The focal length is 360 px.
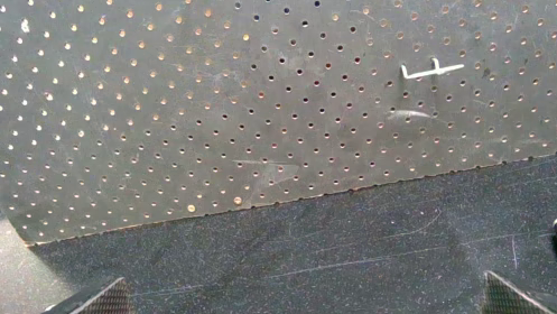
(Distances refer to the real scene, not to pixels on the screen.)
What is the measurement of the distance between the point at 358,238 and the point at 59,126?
30.4 cm

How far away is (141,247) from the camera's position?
0.380m

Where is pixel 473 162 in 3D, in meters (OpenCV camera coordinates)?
(0.195, 0.005, 0.352)

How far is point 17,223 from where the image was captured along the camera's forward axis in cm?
42.0

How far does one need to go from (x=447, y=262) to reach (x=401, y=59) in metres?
0.173

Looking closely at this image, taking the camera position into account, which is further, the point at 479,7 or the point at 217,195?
the point at 217,195

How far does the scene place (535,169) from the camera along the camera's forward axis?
330 millimetres

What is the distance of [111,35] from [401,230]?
0.303 meters

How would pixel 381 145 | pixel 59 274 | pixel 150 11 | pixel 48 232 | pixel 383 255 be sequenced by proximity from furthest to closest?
pixel 48 232, pixel 59 274, pixel 381 145, pixel 150 11, pixel 383 255

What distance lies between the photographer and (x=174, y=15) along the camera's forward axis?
0.311m

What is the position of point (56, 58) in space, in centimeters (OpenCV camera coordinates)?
(-19.8, -8.7, 33.4)

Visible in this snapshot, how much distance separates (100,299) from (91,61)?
299mm

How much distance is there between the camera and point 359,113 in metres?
0.339

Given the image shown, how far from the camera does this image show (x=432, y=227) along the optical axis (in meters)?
0.302

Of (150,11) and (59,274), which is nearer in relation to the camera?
(150,11)

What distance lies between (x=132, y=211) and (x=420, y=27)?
342 millimetres

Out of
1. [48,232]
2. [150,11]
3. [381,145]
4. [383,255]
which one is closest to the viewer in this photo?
[383,255]

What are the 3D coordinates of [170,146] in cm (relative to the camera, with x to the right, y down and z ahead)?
(-10.6, -1.0, 36.5)

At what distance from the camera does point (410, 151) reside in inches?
13.84

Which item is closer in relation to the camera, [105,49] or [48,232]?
[105,49]

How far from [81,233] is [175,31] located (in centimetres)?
25.9

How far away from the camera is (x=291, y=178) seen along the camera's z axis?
0.373 metres

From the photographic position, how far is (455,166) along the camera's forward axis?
0.356 meters
